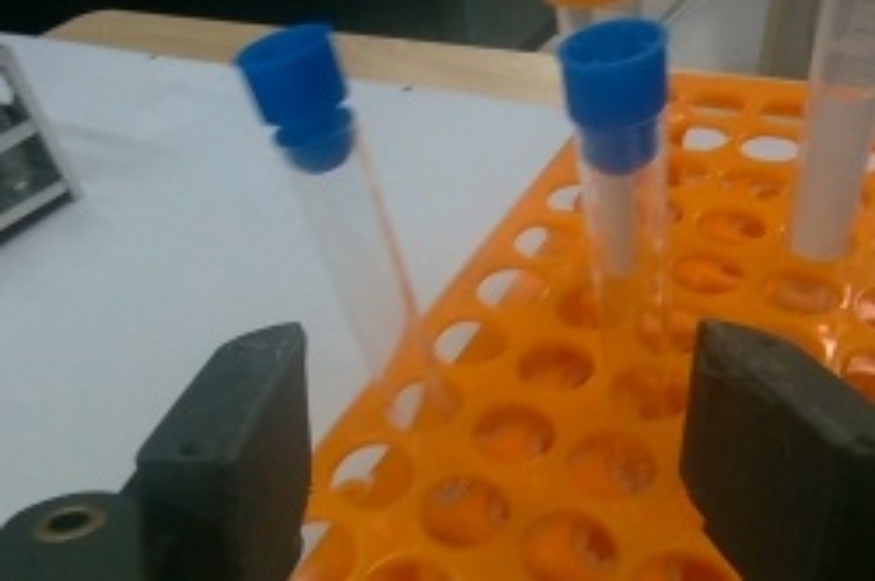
(1) If this photo were rotated 90 degrees counterclockwise, would the blue cap at pixel column 288, row 64 be below or above the test tube at pixel column 859, row 75?
Solution: Below
(2) A curtain drawn across the picture starting from the right side would cover which first, the blue-capped tube at pixel column 610, row 54 or the test tube at pixel column 859, row 75?
Solution: The test tube
